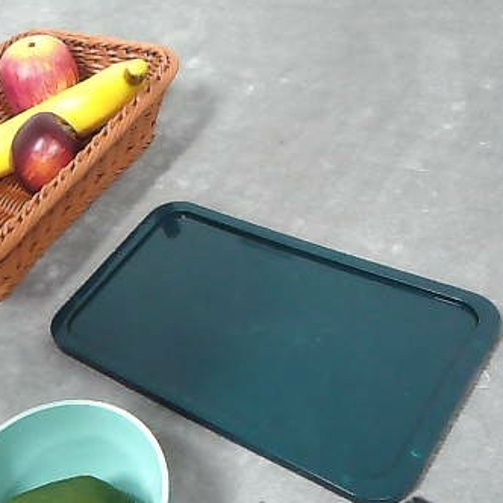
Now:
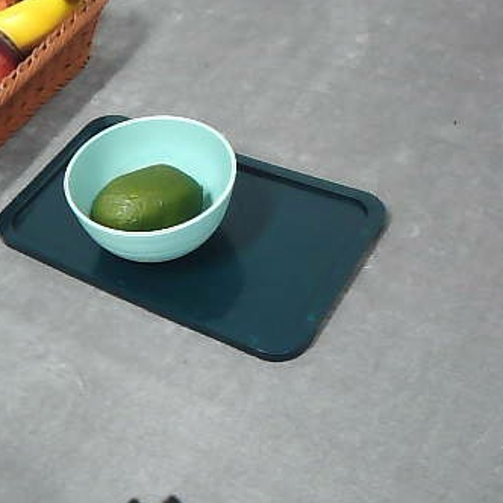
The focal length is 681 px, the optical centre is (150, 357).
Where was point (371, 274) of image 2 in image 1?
[487, 396]
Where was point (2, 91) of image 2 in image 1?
[59, 185]
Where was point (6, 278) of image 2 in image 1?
[60, 390]
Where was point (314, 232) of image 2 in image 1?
[413, 341]
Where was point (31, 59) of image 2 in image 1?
[90, 148]
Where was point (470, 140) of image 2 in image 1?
out of view
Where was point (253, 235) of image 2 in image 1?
[340, 344]
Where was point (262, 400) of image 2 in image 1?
out of view
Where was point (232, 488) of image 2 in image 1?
out of view
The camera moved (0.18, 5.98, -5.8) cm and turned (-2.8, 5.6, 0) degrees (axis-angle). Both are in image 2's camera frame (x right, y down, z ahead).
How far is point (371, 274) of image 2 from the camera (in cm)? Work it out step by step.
Same point in image 1: (487, 396)
Lens distortion: small
With the camera's turn undone = (487, 396) rotated by (2.8, -5.6, 0) degrees = (407, 362)
Parallax in y = 362 - 274 = 88 px
Pixels from centre = 362 - 357 = 5 px
Depth = (focal length · move down - pixels from centre · move ahead) / parallax = (681 · 5.98 - 5 · (-5.8)) / 88 = (4072.38 - (-29)) / 88 = 4101.38 / 88 = 46.6 cm
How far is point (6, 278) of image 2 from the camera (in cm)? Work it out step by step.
Same point in image 1: (60, 390)
Lens distortion: small
With the camera's turn undone = (60, 390) rotated by (2.8, -5.6, 0) degrees = (-9, 357)
Parallax in y = 357 - 278 = 79 px
Pixels from centre = 357 - 357 = 0 px
Depth = (focal length · move down - pixels from centre · move ahead) / parallax = (681 · 5.98 - 0 · (-5.8)) / 79 = (4072.38 - 0) / 79 = 4072.38 / 79 = 51.5 cm
